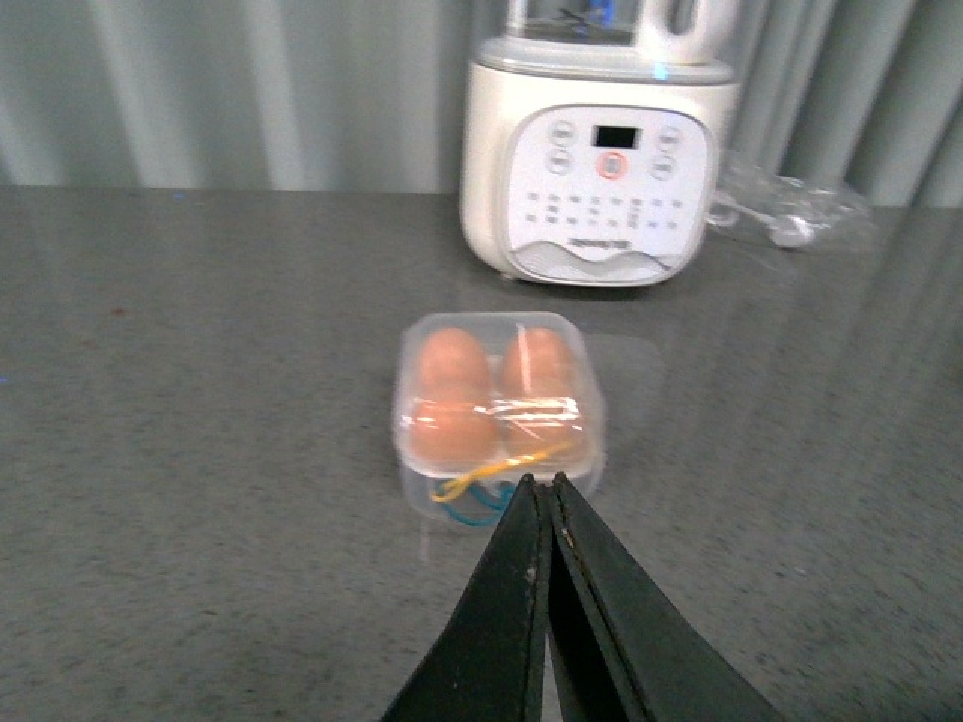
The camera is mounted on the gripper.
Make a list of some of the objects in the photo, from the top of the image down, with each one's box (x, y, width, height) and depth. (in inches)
1. clear plastic bag: [707, 152, 170, 99]; 24.7 in
2. clear plastic egg container: [393, 313, 212, 213]; 11.2 in
3. brown egg: [417, 328, 75, 68]; 12.3 in
4. brown egg: [501, 328, 74, 69]; 12.5 in
5. brown egg: [500, 379, 88, 81]; 10.8 in
6. brown egg: [409, 385, 89, 83]; 10.7 in

